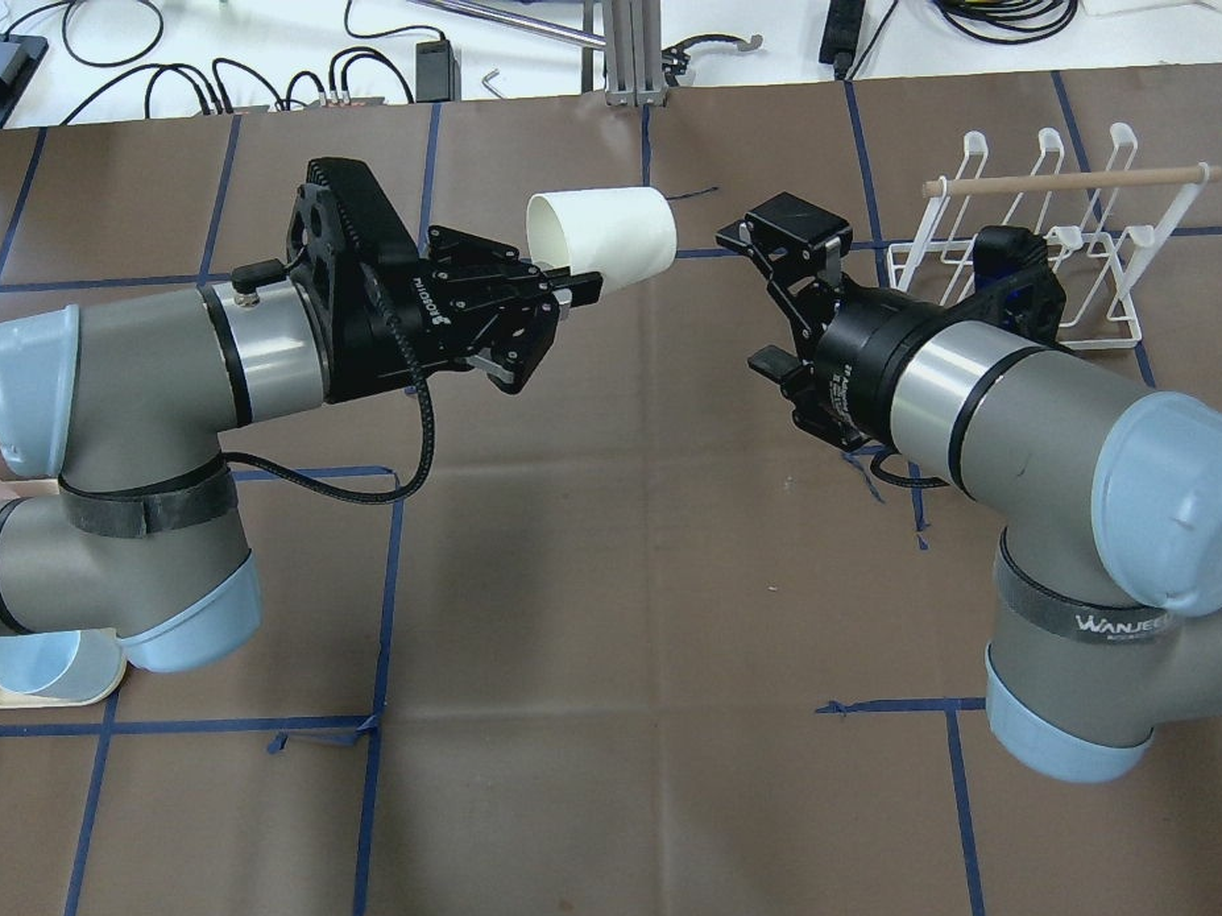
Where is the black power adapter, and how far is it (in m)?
(438, 69), 1.208 m
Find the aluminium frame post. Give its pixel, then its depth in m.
(633, 28), 0.970 m
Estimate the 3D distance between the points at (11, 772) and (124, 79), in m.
0.92
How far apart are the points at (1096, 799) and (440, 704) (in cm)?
54.6
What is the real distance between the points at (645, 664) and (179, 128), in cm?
85.6
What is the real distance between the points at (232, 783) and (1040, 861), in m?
0.66
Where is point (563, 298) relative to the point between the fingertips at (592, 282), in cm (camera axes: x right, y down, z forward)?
-1.6, 1.7, -3.6
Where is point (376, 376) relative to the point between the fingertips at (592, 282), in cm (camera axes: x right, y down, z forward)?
-11.4, 7.0, -9.2
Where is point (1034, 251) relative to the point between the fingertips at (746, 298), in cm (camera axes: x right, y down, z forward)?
13.1, -0.1, -12.3
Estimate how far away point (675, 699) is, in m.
0.79
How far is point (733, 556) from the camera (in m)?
0.84
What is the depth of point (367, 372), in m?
0.50
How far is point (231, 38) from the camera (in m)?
1.28
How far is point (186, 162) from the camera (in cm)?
108.6
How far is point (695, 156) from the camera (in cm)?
103.9
